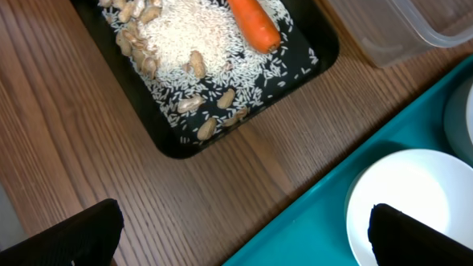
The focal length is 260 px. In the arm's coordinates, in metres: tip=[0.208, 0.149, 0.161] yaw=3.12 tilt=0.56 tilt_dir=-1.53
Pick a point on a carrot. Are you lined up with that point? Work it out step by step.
Carrot: pixel (255, 23)
Where the gripper would land: (251, 172)
Offset right in the image: about 0.003 m
Offset up in the image: about 0.139 m
Image right, in the arm's axes = (cos(yaw), sin(yaw)) = (cos(3.12), sin(3.12)) = (-1.000, 0.022)
Image up, in the arm's axes = (-sin(yaw), cos(yaw)) = (-0.022, -1.000)
Move = offset right * image right + offset up * image up = 0.003 * (-1.000, 0.022) + 0.139 * (-0.022, -1.000) = (-0.006, -0.139) m
New position = tip + move = (0.208, 0.149) + (-0.006, -0.139) = (0.202, 0.010) m
Length of the move = sqrt((-0.006)^2 + (-0.139)^2) = 0.139 m
Lined up (within 0.02 m)? 0.139 >= 0.02, so no
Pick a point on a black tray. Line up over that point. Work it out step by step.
Black tray: pixel (312, 28)
Where the gripper would land: (251, 172)
Offset right in the image: about 0.059 m
Offset up in the image: about 0.140 m
Image right, in the arm's axes = (cos(yaw), sin(yaw)) = (cos(3.12), sin(3.12)) = (-1.000, 0.022)
Image up, in the arm's axes = (-sin(yaw), cos(yaw)) = (-0.022, -1.000)
Move = offset right * image right + offset up * image up = 0.059 * (-1.000, 0.022) + 0.140 * (-0.022, -1.000) = (-0.062, -0.139) m
New position = tip + move = (0.208, 0.149) + (-0.062, -0.139) = (0.146, 0.010) m
Length of the move = sqrt((-0.062)^2 + (-0.139)^2) = 0.152 m
Lined up before moving (within 0.02 m)? 0.152 >= 0.02, so no
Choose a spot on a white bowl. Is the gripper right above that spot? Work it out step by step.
White bowl: pixel (419, 181)
Where the gripper would land: (251, 172)
Offset right in the image: about 0.144 m
Offset up in the image: about -0.002 m
Image right, in the arm's axes = (cos(yaw), sin(yaw)) = (cos(3.12), sin(3.12)) = (-1.000, 0.022)
Image up, in the arm's axes = (-sin(yaw), cos(yaw)) = (-0.022, -1.000)
Move = offset right * image right + offset up * image up = 0.144 * (-1.000, 0.022) + (-0.002) * (-0.022, -1.000) = (-0.144, 0.005) m
New position = tip + move = (0.208, 0.149) + (-0.144, 0.005) = (0.064, 0.154) m
Length of the move = sqrt((-0.144)^2 + 0.005^2) = 0.144 m
Lined up (within 0.02 m)? 0.144 >= 0.02, so no
